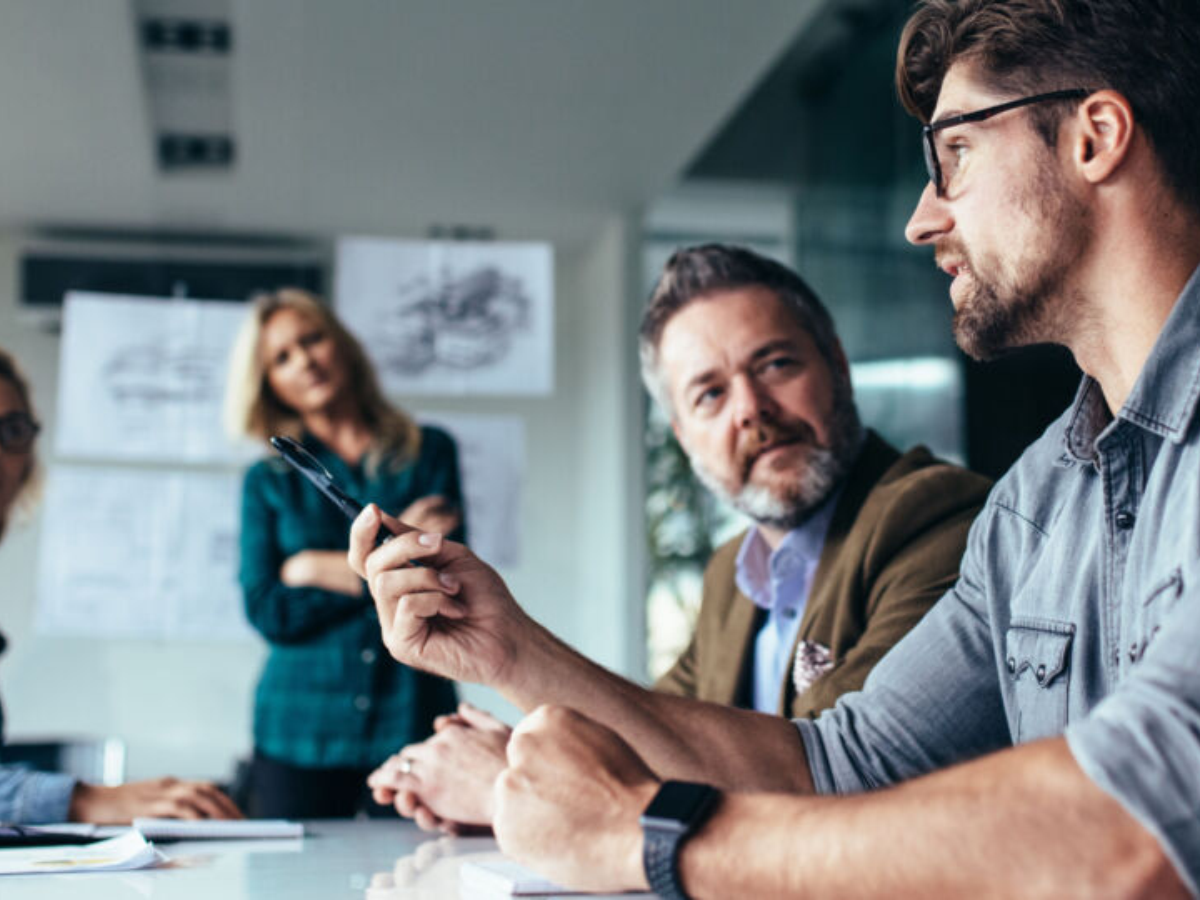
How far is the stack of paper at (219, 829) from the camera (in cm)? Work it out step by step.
Endpoints: (135, 830), (305, 830)
Actual size ≈ 18.3 cm
Apparent size = 305 − 135 = 170 px
Focal length ≈ 1430 px
Distance = focal length × actual size ÷ apparent size = 1430 × 18.3 ÷ 170 = 153.9 cm
